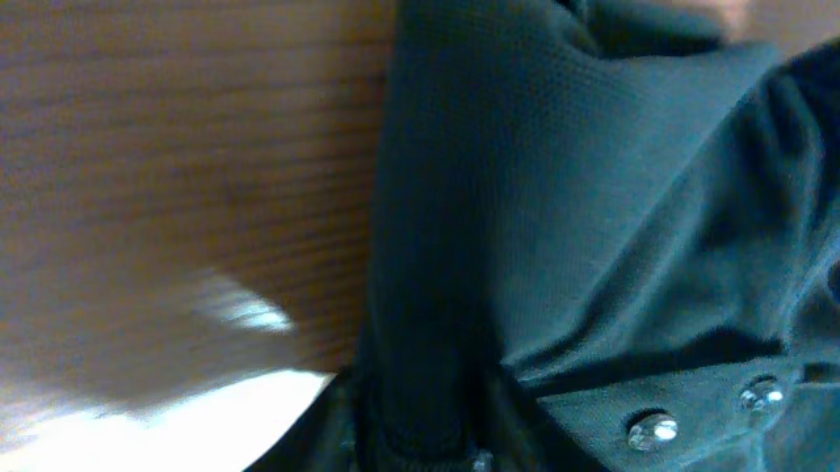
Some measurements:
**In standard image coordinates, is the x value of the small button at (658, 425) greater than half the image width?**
Yes

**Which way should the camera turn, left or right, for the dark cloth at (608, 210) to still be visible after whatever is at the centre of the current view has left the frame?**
Right

